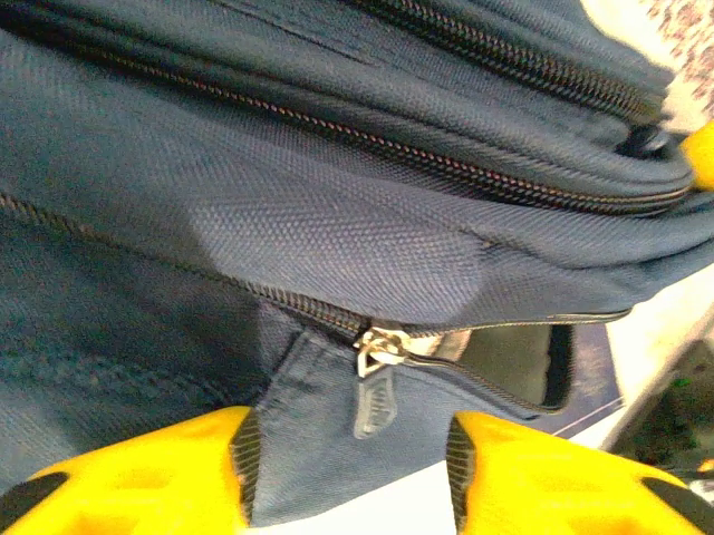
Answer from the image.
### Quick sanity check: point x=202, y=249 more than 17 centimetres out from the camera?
No

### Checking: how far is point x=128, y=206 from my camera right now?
Point x=128, y=206 has a depth from the camera of 7.3 centimetres.

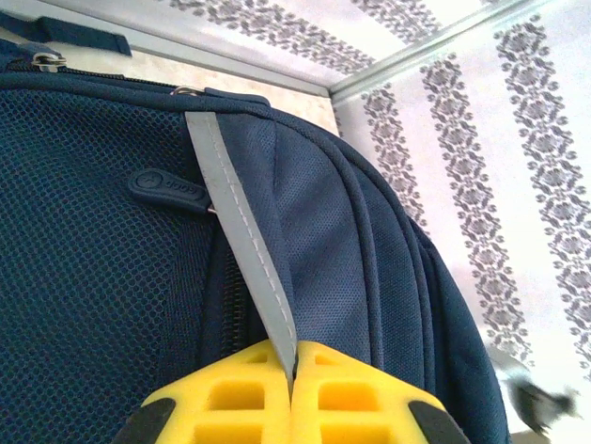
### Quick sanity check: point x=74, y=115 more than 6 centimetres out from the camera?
Yes

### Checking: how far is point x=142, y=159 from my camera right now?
Point x=142, y=159 has a depth from the camera of 12.3 centimetres.

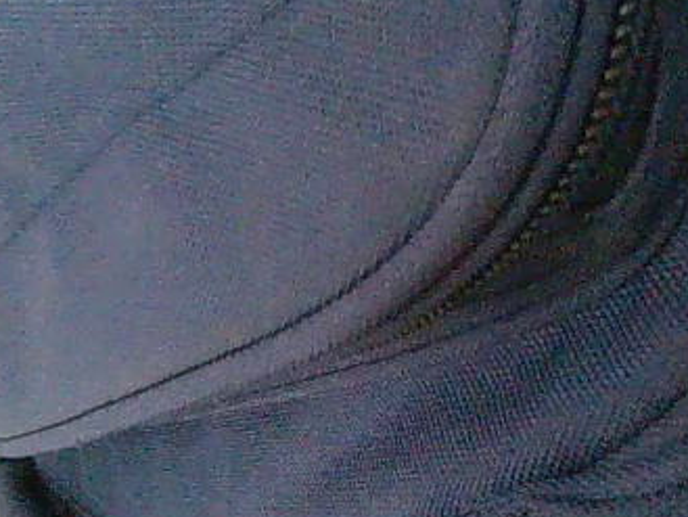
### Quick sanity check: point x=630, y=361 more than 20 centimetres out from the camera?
No

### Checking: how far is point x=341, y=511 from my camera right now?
Point x=341, y=511 has a depth from the camera of 10.6 centimetres.

